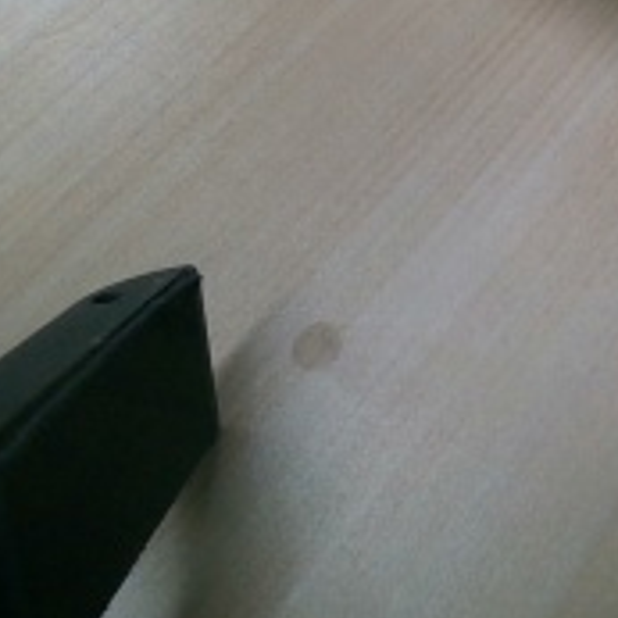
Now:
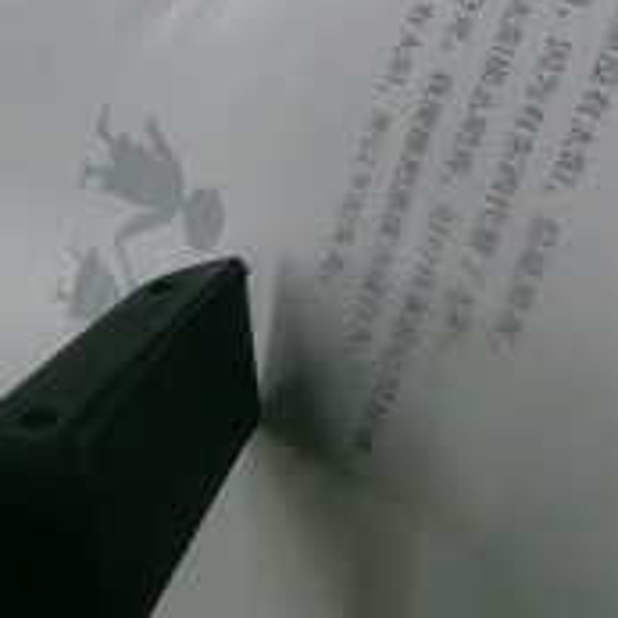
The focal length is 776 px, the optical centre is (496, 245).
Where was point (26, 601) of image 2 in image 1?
on the gripper
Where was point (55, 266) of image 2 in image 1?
out of view
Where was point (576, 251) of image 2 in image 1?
out of view
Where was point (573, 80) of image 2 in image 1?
out of view
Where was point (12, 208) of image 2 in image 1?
out of view
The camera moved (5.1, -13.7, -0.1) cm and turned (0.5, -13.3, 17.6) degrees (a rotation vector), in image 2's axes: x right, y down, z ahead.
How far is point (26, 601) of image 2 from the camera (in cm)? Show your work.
Match in image 1: it moves with the camera, so can't triangulate
Estimated depth ≈ 6.2 cm
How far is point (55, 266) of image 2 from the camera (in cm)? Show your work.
Match in image 1: out of view, so can't triangulate
Estimated depth ≈ 13.3 cm
